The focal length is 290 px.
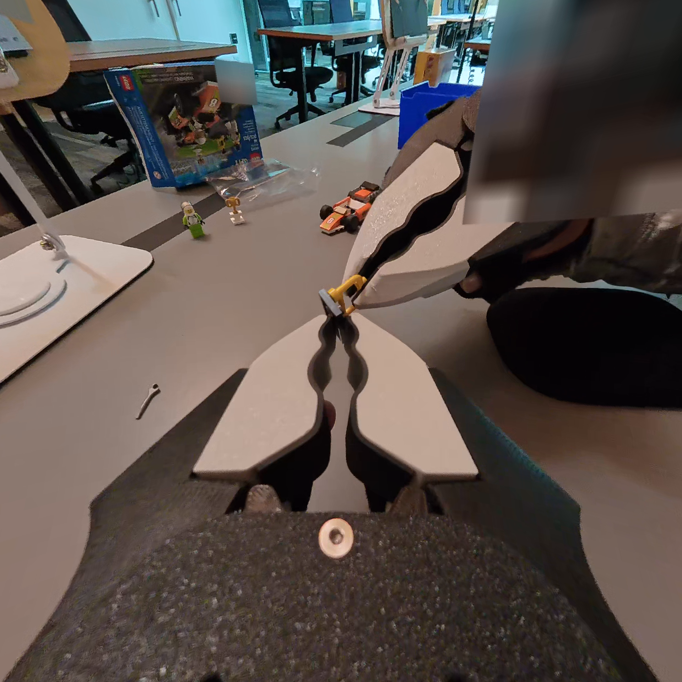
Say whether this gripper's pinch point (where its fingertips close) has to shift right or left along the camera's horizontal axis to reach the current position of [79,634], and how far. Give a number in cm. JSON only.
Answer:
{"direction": "left", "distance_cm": 3.4}

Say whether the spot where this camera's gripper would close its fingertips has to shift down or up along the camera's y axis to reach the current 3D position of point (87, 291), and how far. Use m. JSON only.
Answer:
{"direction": "up", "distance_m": 0.043}

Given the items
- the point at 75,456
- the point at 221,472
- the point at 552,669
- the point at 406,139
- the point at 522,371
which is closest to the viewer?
the point at 552,669

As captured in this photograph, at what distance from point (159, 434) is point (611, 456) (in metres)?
0.321

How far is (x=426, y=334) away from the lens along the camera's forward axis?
274 millimetres

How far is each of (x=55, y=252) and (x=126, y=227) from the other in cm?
8.8

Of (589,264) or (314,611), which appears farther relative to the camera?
(589,264)

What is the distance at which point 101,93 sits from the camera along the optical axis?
1668mm

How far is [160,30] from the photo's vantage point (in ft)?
12.118

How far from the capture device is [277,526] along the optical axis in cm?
5.0

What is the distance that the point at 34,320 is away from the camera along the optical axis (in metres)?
0.272

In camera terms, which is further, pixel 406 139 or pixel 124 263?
pixel 406 139

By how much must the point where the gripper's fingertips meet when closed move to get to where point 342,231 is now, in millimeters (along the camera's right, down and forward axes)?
(3, -142, 251)

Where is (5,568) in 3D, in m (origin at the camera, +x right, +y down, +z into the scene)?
(-0.183, 0.124, 0.156)

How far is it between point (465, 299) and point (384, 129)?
703mm

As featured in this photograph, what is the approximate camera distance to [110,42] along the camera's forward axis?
5.215 feet

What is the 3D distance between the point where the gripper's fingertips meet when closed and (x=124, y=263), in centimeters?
32.4

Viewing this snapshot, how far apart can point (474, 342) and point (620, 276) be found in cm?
10.9

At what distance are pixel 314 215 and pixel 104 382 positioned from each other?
33.2 cm

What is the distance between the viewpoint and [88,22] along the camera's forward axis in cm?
312.1

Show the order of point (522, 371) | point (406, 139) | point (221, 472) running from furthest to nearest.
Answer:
point (406, 139) → point (522, 371) → point (221, 472)

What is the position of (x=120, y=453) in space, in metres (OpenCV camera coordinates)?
(-0.152, 0.078, 0.197)

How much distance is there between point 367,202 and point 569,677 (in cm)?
44.7

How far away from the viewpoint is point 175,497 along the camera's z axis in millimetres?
58

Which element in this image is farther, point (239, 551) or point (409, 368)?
point (409, 368)

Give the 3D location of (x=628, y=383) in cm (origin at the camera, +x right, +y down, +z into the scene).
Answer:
(22.0, 3.3, 21.9)

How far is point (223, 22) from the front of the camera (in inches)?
170.46
